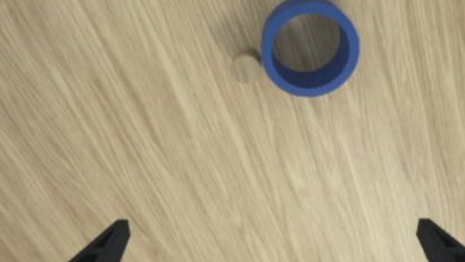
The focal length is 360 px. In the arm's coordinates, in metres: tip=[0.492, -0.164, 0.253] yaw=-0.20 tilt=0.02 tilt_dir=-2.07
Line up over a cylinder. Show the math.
Cylinder: pixel (246, 65)
Where the gripper would land: (267, 36)
Error right in the image ~ -0.022 m
Error up in the image ~ -0.036 m
Image right, in the arm's axes = (cos(yaw), sin(yaw)) = (cos(-0.20), sin(-0.20)) = (0.980, -0.199)
Image up, in the arm's axes = (-sin(yaw), cos(yaw)) = (0.199, 0.980)
Move = error right * image right + error up * image up = -0.022 * (0.980, -0.199) + (-0.036) * (0.199, 0.980) = (-0.029, -0.031) m
Goal = tip + move = (0.492, -0.164) + (-0.029, -0.031) = (0.463, -0.195) m
Length of the move = sqrt((-0.029)**2 + (-0.031)**2) = 0.042 m
Lined up already (within 0.02 m)? 0.042 >= 0.02, so no
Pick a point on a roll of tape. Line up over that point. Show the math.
Roll of tape: pixel (321, 75)
Where the gripper would land: (267, 36)
Error right in the image ~ 0.057 m
Error up in the image ~ -0.051 m
Image right, in the arm's axes = (cos(yaw), sin(yaw)) = (cos(-0.20), sin(-0.20)) = (0.980, -0.199)
Image up, in the arm's axes = (-sin(yaw), cos(yaw)) = (0.199, 0.980)
Move = error right * image right + error up * image up = 0.057 * (0.980, -0.199) + (-0.051) * (0.199, 0.980) = (0.046, -0.061) m
Goal = tip + move = (0.492, -0.164) + (0.046, -0.061) = (0.538, -0.225) m
Length of the move = sqrt(0.046**2 + (-0.061)**2) = 0.076 m
Lined up already (within 0.02 m)? 0.076 >= 0.02, so no
